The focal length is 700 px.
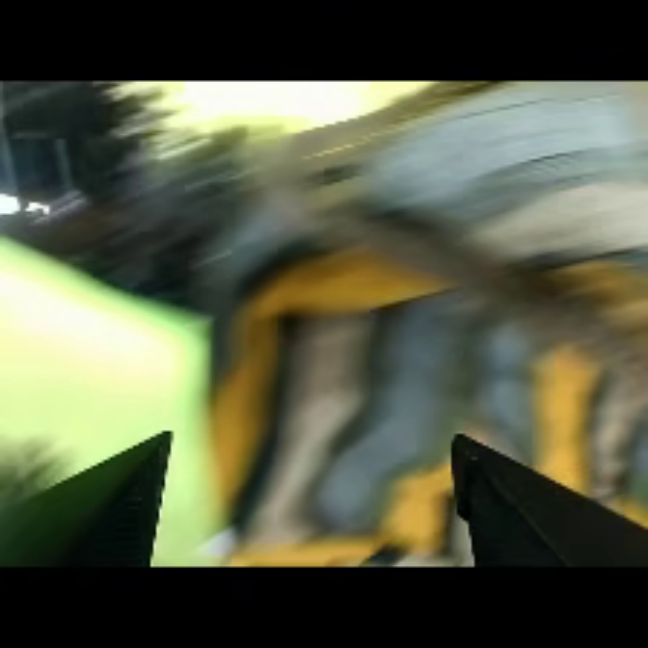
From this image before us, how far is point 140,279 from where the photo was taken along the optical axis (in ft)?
0.85

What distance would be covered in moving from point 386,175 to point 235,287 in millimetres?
76

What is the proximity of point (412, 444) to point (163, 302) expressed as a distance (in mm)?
139

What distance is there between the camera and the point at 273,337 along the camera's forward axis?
0.29 metres

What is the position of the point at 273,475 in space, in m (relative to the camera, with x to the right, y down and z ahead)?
(-0.013, 0.062, 0.309)

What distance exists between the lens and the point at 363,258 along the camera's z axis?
0.946 ft

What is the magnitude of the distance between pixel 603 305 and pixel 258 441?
18.3 cm

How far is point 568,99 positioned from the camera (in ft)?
0.98

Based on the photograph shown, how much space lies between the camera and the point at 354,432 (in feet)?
1.04

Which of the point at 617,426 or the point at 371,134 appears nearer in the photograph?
the point at 371,134

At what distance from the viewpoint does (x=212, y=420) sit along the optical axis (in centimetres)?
29.0

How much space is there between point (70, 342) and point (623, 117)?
25.8 centimetres

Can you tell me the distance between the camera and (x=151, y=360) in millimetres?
271

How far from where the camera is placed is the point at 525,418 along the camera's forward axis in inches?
13.75

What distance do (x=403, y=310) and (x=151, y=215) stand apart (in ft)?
0.38

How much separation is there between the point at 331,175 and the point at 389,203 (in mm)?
29

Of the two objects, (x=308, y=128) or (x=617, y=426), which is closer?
(x=308, y=128)

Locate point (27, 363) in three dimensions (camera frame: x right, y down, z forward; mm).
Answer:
(-101, 10, 255)

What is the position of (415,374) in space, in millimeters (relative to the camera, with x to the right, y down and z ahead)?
(51, 18, 318)

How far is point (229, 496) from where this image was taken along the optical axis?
0.30 m
